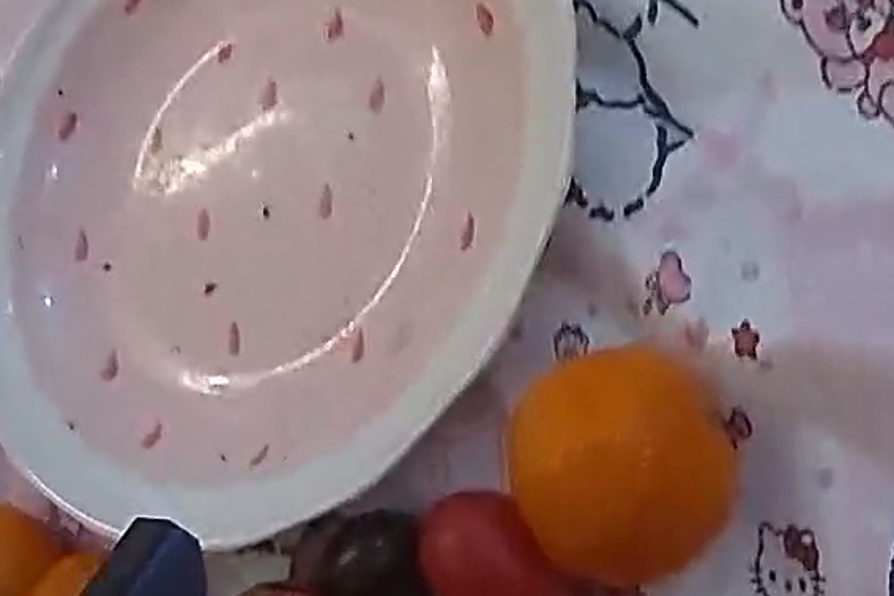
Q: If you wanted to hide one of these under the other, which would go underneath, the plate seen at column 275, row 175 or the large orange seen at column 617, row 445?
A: the large orange
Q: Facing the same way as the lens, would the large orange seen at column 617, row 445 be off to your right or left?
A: right
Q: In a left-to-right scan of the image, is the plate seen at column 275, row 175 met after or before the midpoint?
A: before
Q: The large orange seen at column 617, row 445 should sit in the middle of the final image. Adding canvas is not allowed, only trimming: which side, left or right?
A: left
